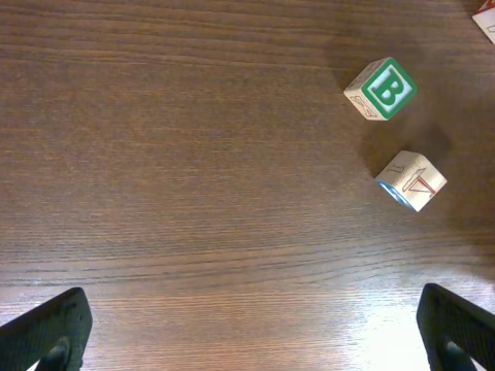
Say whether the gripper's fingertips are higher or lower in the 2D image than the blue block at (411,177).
lower

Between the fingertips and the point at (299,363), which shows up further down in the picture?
the point at (299,363)

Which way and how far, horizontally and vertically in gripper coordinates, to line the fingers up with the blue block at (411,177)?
right by 11.0 cm, down by 2.6 cm

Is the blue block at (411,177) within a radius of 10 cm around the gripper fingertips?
no

